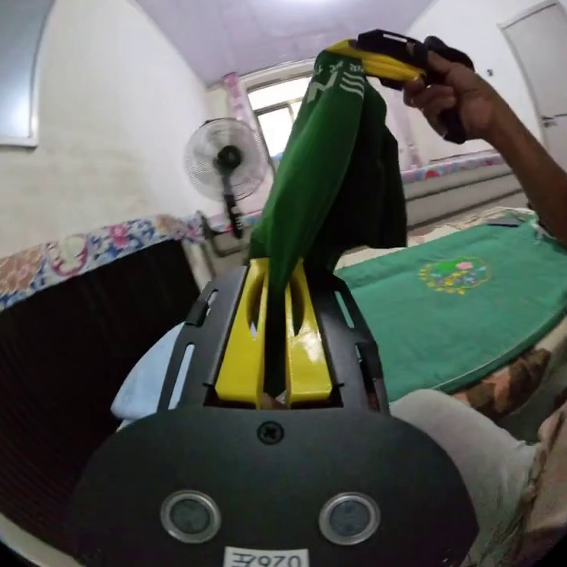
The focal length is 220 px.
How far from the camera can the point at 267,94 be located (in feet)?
10.405

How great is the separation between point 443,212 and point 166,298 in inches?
101.84

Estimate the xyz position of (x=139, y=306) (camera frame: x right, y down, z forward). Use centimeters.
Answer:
(-78.4, 14.1, 106.7)

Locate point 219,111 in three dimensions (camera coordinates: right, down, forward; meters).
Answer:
(-1.168, -3.119, 3.191)

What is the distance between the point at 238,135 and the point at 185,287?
1222 millimetres

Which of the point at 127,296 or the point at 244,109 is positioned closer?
the point at 127,296

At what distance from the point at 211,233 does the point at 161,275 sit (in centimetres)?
107.5

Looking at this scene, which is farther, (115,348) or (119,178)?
(119,178)

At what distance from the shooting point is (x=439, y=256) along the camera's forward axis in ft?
3.530

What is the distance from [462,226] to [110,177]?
2.596m

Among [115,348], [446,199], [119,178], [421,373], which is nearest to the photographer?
[421,373]

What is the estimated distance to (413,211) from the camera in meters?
1.868

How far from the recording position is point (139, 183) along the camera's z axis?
1510mm

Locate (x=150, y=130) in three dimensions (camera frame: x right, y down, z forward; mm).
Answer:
(-1371, -1534, 1674)

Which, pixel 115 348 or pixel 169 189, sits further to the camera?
pixel 169 189

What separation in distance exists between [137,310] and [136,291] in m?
0.108

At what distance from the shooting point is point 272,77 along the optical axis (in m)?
2.994

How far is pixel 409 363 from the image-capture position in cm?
64.8

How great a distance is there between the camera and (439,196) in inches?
70.88

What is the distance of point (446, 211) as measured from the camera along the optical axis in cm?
185.7

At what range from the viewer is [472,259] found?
919mm

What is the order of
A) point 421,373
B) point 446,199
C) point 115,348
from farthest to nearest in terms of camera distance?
point 446,199 > point 115,348 > point 421,373

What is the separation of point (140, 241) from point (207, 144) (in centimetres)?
90.5
